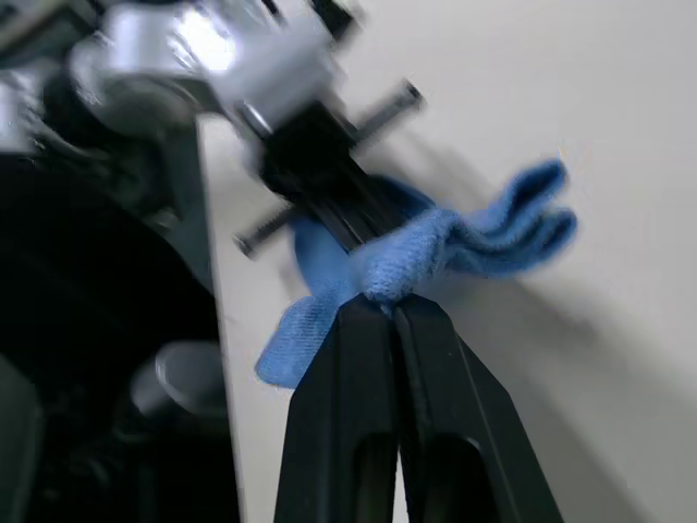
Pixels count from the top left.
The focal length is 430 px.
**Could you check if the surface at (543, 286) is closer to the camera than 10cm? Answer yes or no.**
no

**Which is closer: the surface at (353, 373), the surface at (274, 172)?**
the surface at (353, 373)

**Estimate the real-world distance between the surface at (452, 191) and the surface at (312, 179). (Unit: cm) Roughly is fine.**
9cm

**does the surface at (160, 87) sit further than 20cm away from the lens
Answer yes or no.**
yes

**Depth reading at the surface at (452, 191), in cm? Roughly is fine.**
24cm

